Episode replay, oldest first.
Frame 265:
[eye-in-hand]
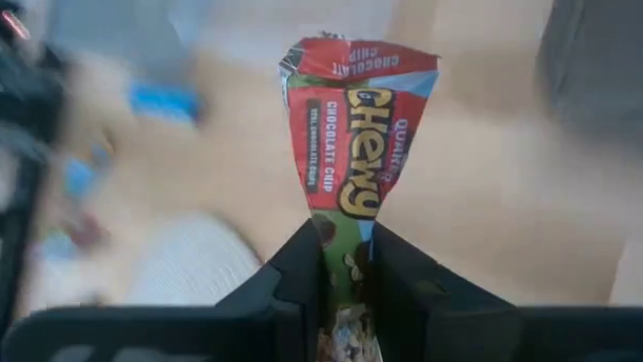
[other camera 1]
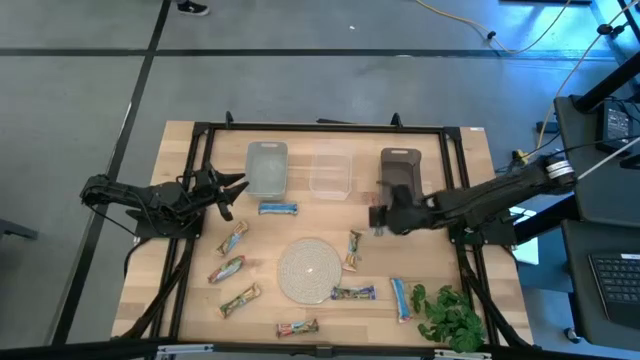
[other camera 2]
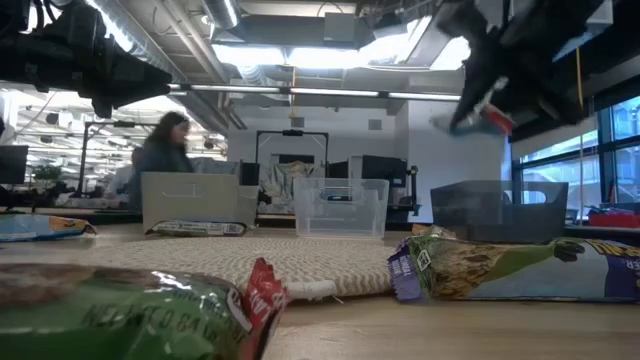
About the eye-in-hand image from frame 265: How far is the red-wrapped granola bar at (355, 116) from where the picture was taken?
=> Roughly 8 centimetres
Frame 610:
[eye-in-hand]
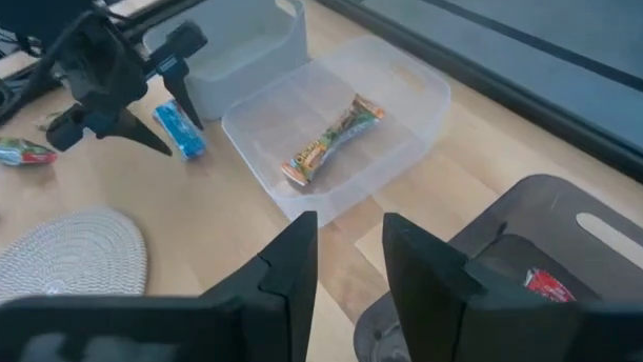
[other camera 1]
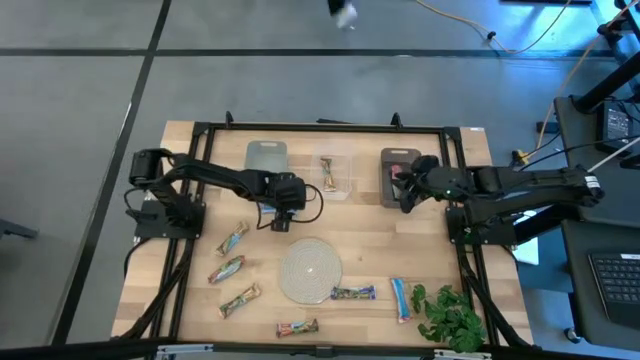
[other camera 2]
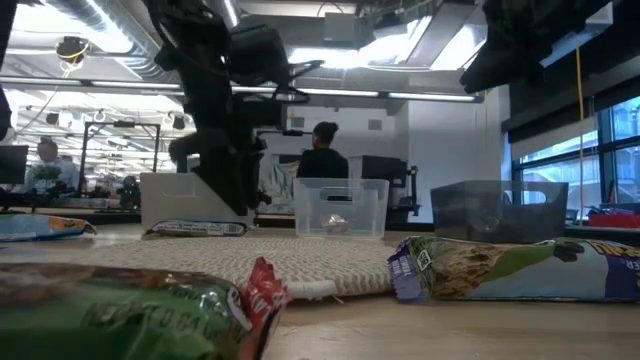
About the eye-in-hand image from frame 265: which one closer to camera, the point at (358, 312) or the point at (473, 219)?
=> The point at (358, 312)
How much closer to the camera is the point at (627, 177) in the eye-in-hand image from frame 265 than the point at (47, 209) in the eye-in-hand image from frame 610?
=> 24 centimetres
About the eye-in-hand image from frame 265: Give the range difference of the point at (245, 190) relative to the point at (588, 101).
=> Roughly 13 centimetres
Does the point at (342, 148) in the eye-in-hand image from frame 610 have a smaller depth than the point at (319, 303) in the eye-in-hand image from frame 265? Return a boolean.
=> False
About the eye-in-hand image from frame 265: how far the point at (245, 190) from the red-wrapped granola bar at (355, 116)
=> Roughly 26 centimetres
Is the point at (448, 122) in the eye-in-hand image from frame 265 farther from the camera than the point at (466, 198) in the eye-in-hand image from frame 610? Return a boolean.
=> False
